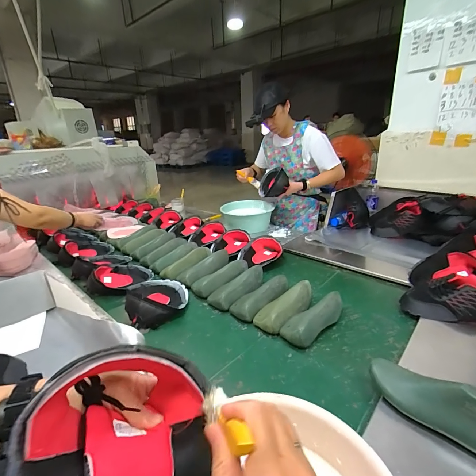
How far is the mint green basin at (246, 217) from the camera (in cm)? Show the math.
Endpoints: (219, 209), (274, 209)
Real size ≈ 32.5 cm
Size in pixels = 274 - 219 = 55 px
Focal length ≈ 280 px
Distance = focal length * real size / size in pixels = 280 * 32.5 / 55 = 165.5 cm
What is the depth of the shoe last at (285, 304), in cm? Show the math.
Endpoints: (259, 328), (311, 285)
Real size ≈ 21.3 cm
Size in pixels = sqrt((311 - 259)^2 + (328 - 285)^2) = 67 px
Distance = focal length * real size / size in pixels = 280 * 21.3 / 67 = 89.0 cm
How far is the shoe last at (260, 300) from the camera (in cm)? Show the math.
Endpoints: (236, 318), (284, 275)
Real size ≈ 21.9 cm
Size in pixels = sqrt((284 - 236)^2 + (318 - 275)^2) = 64 px
Distance = focal length * real size / size in pixels = 280 * 21.9 / 64 = 95.8 cm
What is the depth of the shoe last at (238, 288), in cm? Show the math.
Endpoints: (210, 306), (261, 266)
Real size ≈ 23.4 cm
Size in pixels = sqrt((261 - 210)^2 + (306 - 266)^2) = 65 px
Distance = focal length * real size / size in pixels = 280 * 23.4 / 65 = 100.8 cm
